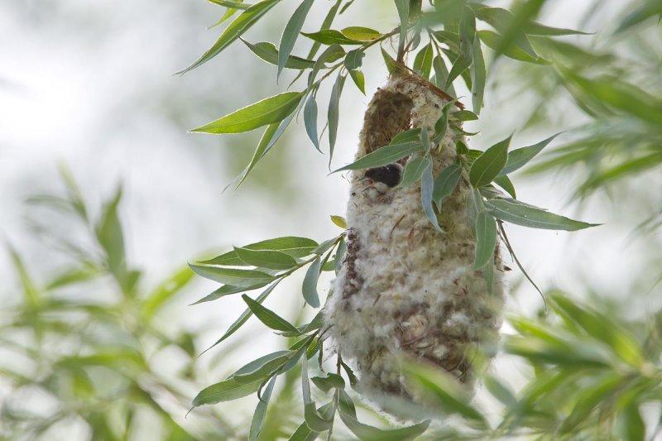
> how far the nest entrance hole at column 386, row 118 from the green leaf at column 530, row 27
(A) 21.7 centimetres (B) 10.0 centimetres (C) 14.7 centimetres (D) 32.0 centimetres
(C) 14.7 centimetres
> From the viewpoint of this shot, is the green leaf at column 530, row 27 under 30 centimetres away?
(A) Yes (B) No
(B) No
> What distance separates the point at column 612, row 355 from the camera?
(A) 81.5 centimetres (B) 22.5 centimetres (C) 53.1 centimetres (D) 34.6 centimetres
(C) 53.1 centimetres
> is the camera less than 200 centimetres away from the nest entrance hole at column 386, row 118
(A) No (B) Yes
(B) Yes
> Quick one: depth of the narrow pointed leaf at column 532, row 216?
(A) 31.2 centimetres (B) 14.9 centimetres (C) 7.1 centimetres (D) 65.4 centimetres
(D) 65.4 centimetres
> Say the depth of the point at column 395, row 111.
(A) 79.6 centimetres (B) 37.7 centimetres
(A) 79.6 centimetres
